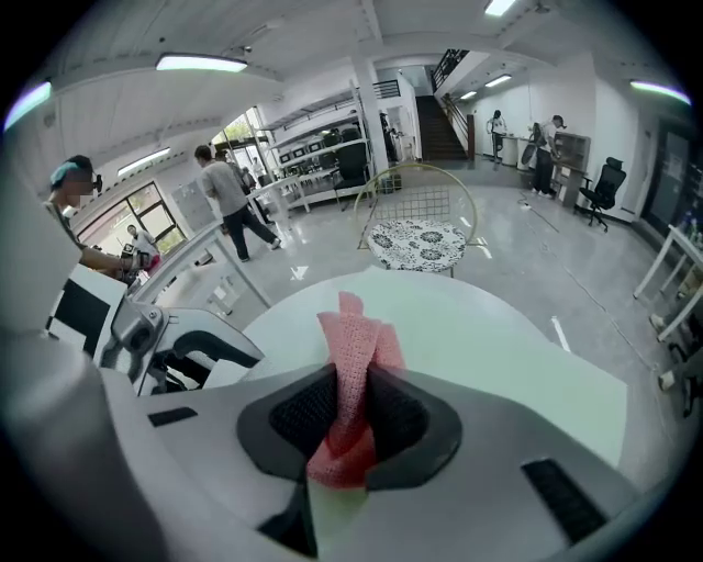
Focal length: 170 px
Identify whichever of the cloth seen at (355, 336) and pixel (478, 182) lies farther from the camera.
pixel (478, 182)
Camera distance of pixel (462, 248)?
about 54.0 centimeters
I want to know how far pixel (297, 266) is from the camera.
about 167.3 centimeters
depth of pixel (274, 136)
about 251.3 centimeters
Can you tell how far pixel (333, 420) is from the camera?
about 9.0 centimeters
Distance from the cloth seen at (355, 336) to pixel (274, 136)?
about 414.6 centimeters
